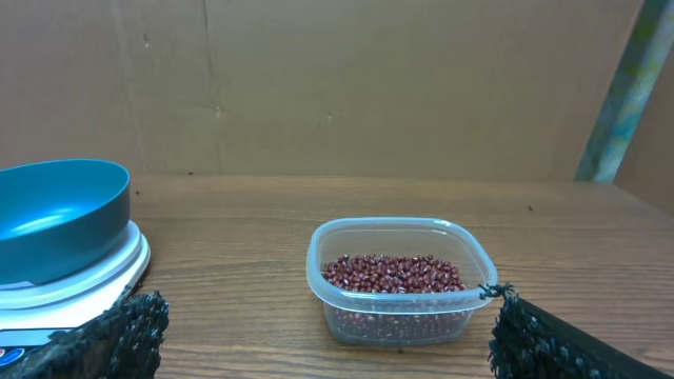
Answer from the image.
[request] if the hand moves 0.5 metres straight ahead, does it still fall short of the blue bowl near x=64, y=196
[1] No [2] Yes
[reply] 1
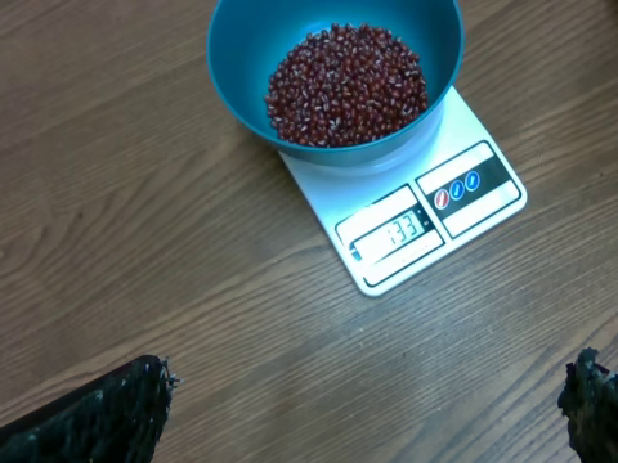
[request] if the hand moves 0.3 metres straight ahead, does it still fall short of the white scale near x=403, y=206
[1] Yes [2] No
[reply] 2
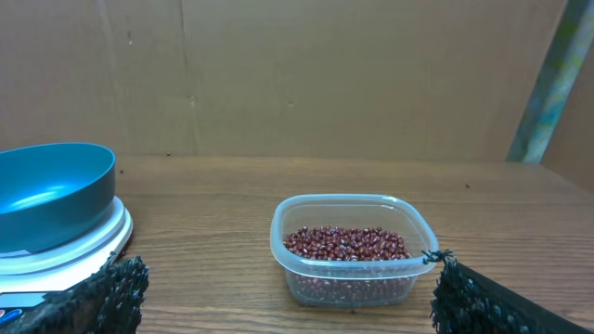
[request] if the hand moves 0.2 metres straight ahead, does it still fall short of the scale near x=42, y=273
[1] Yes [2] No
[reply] 2
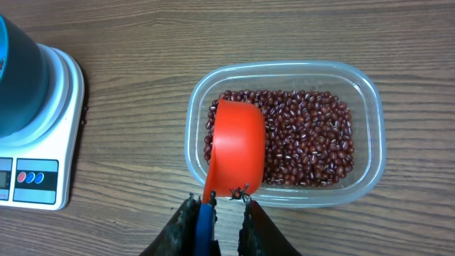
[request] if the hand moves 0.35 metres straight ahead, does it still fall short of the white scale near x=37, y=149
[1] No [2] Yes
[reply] 1
